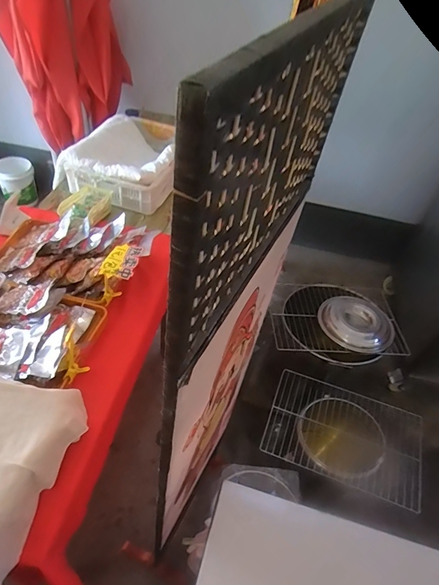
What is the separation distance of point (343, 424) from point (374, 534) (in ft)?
2.473

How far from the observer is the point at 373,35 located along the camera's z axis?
202.0 cm

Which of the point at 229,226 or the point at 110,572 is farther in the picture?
the point at 110,572

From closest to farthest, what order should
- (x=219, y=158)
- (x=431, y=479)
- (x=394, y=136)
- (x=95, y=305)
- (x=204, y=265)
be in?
1. (x=219, y=158)
2. (x=204, y=265)
3. (x=95, y=305)
4. (x=431, y=479)
5. (x=394, y=136)

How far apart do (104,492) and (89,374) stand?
2.634 ft

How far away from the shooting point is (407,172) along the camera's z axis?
2.350 metres

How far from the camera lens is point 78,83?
1970mm

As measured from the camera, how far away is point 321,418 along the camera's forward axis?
1.441 metres

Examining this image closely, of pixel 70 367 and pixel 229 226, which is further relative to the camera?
pixel 70 367

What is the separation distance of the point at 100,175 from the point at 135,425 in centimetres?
107.3

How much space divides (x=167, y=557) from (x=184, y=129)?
142.4 cm

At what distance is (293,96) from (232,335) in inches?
13.20

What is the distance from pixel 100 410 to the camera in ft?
3.010

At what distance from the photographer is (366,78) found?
214.3 centimetres

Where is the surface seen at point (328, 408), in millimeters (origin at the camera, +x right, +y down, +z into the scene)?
(435, 485, 1484)

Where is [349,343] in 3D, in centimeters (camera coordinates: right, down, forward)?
(54.6, 24.3, 163.5)

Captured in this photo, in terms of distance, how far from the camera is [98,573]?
1172mm

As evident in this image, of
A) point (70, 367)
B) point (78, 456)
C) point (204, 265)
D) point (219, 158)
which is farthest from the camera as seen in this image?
point (70, 367)

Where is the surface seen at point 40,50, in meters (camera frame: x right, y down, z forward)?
(-0.860, -1.096, 1.907)

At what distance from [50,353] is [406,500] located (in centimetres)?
122.6

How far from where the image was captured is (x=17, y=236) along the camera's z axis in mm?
1370

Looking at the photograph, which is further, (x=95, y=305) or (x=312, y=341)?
(x=312, y=341)

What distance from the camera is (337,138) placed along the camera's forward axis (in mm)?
2282
